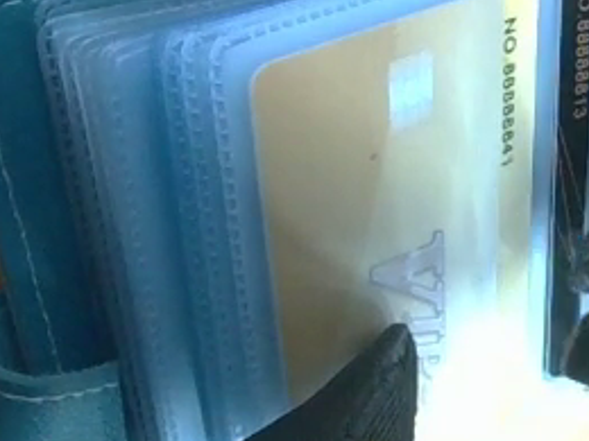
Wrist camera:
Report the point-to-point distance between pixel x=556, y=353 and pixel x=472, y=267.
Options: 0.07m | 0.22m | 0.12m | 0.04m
0.04m
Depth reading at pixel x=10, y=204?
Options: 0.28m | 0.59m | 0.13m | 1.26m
0.13m
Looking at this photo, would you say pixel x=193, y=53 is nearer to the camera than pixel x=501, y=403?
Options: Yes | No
Yes
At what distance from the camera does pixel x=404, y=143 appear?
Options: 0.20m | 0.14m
0.14m
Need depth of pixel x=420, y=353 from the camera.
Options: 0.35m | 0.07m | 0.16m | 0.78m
0.16m
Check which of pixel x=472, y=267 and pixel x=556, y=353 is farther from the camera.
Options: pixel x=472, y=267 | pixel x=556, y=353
pixel x=556, y=353
